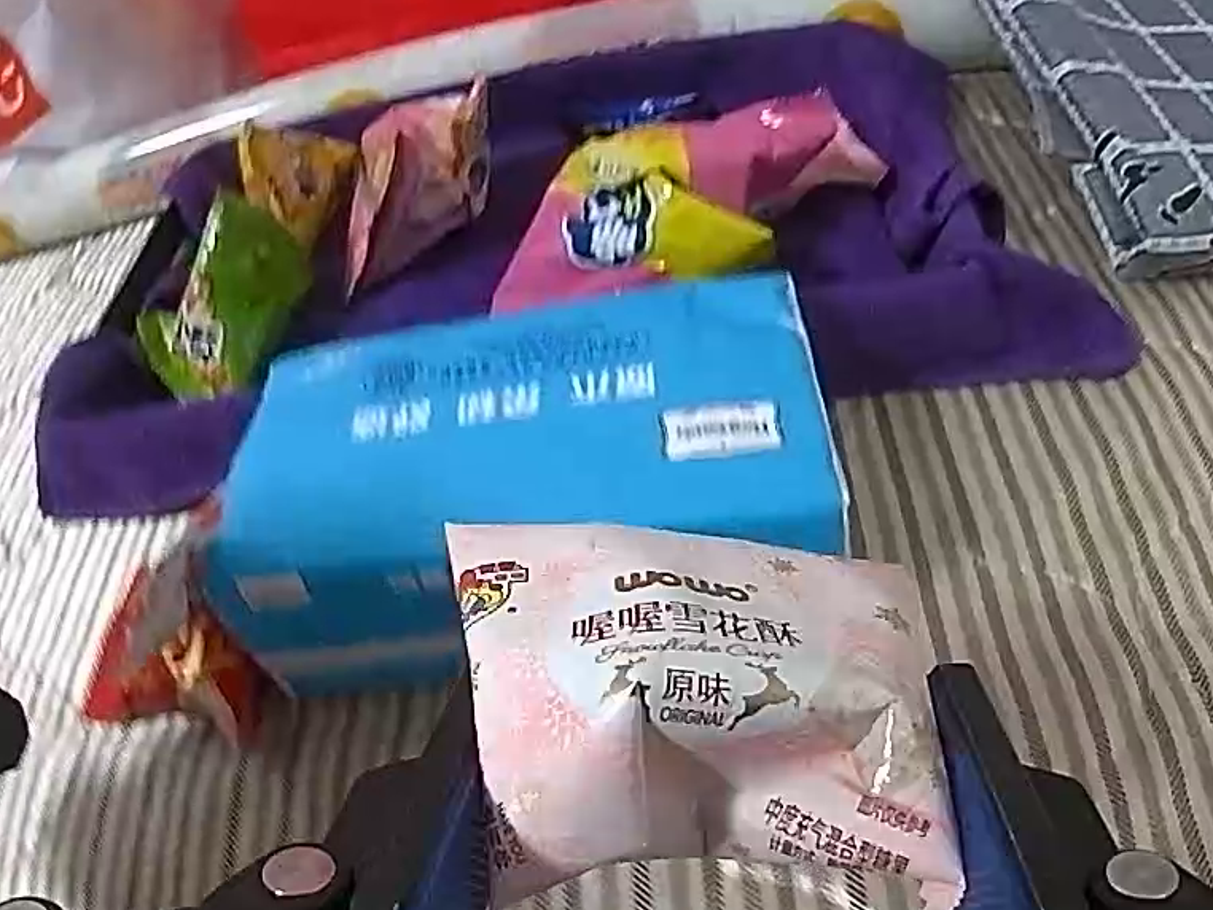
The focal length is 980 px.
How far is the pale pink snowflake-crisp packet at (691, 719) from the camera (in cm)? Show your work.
Actual span ≈ 4.9 cm
Edges: (475, 714), (934, 725)
Apparent span = √((934 − 475)² + (725 − 714)²) = 459 px
Depth = focal length × actual span ÷ apparent span = 980 × 4.9 ÷ 459 = 10.5 cm
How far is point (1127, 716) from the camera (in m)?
0.220
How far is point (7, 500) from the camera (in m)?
0.328
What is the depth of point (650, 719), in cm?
9.5
